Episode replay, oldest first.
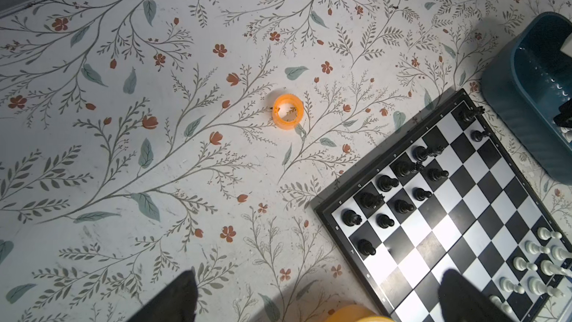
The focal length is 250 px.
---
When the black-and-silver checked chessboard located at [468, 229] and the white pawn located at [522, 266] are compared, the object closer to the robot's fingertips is the black-and-silver checked chessboard.
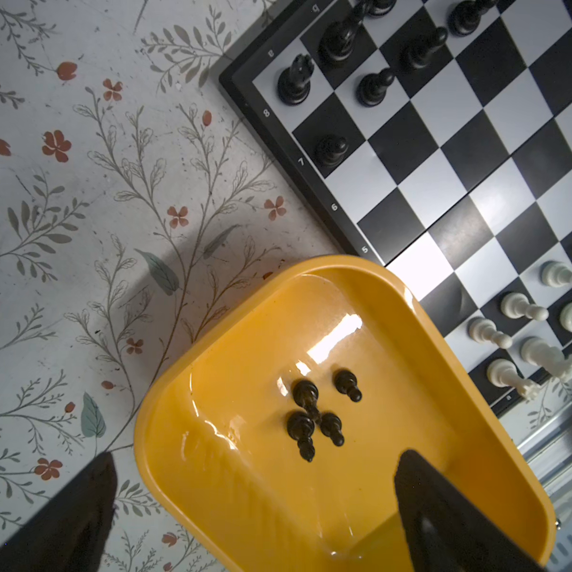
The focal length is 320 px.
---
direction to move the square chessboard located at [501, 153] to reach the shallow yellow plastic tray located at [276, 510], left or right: left
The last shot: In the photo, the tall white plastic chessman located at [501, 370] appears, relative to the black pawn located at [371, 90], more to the right.
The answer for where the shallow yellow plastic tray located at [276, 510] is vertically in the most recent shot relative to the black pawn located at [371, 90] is down.
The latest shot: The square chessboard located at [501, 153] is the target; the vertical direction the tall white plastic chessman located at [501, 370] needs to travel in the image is up.
